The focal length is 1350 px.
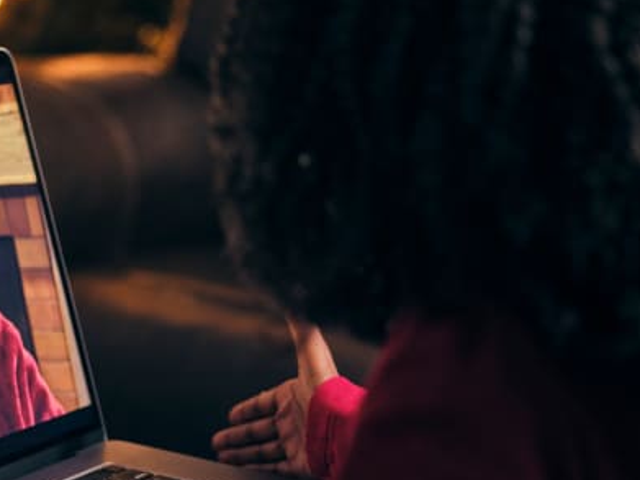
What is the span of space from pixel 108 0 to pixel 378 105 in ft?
8.58

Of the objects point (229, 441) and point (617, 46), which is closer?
point (617, 46)

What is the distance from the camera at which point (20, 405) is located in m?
0.82

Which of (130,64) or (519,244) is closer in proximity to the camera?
(519,244)

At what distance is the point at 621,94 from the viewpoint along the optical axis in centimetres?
49

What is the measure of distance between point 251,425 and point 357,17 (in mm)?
412

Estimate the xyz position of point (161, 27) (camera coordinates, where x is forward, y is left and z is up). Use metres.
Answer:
(3.14, 0.37, 0.50)

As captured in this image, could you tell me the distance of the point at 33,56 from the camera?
306 centimetres

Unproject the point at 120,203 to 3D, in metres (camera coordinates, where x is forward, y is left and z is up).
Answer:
(1.65, 0.25, 0.04)

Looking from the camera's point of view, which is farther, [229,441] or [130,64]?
[130,64]

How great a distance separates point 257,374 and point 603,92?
0.80m

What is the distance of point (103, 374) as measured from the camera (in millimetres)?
1377

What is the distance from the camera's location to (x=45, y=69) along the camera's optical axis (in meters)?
1.80

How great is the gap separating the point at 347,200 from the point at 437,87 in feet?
0.22

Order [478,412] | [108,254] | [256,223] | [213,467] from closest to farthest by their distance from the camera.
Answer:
[478,412] < [256,223] < [213,467] < [108,254]

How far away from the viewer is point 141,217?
5.57 feet

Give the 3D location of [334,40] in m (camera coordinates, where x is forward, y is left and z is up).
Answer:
(0.52, -0.01, 0.08)

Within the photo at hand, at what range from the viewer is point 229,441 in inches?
34.3

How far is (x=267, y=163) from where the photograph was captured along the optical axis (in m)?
0.56

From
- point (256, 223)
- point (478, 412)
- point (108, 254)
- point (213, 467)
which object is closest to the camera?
point (478, 412)

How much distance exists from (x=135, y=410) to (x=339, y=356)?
256 mm

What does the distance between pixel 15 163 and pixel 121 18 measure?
227cm

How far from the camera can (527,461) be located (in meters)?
0.50
